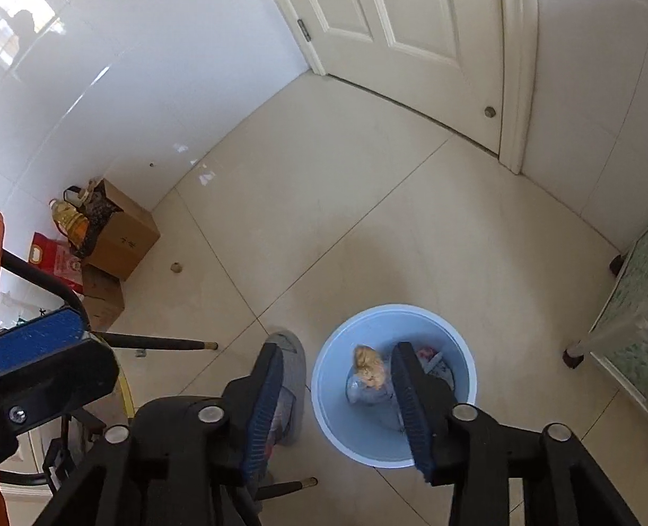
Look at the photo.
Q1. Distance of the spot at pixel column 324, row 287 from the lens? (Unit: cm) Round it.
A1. Roughly 88 centimeters.

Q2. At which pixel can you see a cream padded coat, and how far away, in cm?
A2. This photo doesn't show any cream padded coat.

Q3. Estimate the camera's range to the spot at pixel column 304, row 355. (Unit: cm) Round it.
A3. Roughly 82 centimeters.

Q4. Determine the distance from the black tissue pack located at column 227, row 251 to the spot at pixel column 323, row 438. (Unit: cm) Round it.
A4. I can't tell, because I don't see any black tissue pack.

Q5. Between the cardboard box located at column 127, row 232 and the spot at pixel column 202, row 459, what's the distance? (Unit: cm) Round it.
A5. Roughly 127 centimeters.

